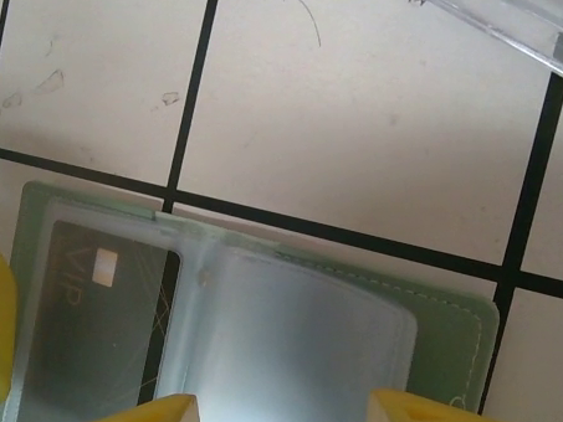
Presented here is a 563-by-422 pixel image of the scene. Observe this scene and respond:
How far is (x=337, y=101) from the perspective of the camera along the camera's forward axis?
13.6 centimetres

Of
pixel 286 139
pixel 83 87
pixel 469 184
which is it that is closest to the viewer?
pixel 469 184

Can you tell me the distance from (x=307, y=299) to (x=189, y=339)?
0.041 meters

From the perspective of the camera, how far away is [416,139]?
126mm

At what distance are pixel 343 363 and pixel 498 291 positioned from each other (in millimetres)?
43

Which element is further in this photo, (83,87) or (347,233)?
(83,87)

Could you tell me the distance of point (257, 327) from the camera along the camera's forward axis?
0.140m

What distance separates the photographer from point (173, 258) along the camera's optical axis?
0.487ft

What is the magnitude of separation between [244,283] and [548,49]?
97 millimetres

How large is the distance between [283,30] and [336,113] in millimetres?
30

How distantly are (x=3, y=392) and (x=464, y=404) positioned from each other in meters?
0.114

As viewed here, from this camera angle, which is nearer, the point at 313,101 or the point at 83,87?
the point at 313,101

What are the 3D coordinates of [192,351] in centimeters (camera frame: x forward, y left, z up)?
(14.7, 2.7, -4.3)

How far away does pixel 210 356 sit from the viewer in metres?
0.145

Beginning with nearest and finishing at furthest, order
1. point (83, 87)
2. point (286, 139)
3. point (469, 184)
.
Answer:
point (469, 184) → point (286, 139) → point (83, 87)

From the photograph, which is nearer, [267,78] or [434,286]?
[434,286]

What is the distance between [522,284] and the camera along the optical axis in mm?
113

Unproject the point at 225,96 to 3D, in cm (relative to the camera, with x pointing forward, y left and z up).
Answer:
(15.1, 1.7, 3.5)

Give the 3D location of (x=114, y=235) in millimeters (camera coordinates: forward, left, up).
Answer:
(156, 53, -8)

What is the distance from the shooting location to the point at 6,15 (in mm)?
196

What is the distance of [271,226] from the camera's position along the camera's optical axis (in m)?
0.141

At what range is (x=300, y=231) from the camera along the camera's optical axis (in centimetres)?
13.7

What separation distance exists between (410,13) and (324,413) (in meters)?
0.107
